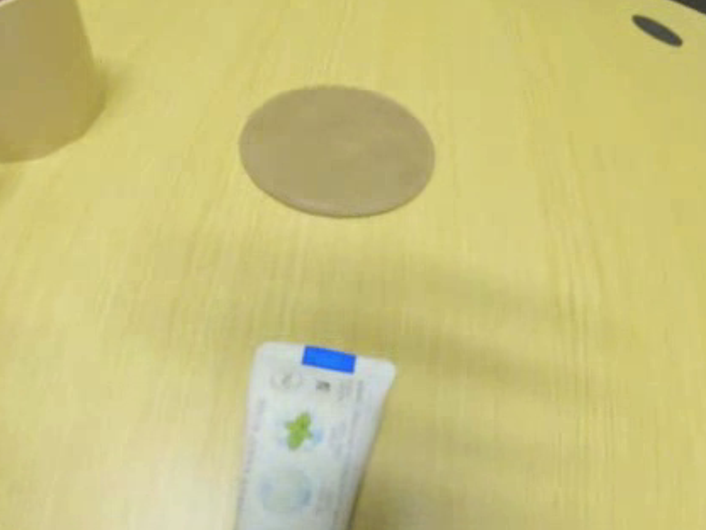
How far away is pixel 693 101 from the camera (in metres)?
0.351

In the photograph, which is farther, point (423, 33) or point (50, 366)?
point (423, 33)

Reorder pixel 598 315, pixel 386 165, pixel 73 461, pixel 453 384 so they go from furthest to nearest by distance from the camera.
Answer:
pixel 386 165
pixel 598 315
pixel 453 384
pixel 73 461

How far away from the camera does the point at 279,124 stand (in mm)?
262

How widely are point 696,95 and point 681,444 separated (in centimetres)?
32.7

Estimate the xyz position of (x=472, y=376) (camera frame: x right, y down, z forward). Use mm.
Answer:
(45, 46, 198)

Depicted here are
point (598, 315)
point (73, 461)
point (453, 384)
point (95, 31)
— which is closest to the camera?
point (73, 461)

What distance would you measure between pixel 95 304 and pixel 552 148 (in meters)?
0.244

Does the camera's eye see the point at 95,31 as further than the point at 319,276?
Yes

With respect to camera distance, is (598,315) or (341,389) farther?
(598,315)

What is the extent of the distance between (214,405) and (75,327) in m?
0.066

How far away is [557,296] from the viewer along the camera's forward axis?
0.736ft

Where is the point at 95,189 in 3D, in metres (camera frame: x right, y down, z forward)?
(-0.115, -0.042, 0.227)

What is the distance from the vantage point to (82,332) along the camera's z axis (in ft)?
0.612

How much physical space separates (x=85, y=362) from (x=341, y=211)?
0.125 metres

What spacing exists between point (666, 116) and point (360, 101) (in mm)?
222

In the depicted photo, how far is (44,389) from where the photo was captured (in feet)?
0.562

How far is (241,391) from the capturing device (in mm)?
182

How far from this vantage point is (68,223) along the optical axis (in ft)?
0.704

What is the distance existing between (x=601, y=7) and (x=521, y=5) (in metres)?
0.107

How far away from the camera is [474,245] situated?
23.4 cm

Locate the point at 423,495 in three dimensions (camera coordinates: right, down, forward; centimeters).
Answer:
(2.5, 8.8, 16.9)

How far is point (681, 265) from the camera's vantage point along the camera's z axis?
0.246m
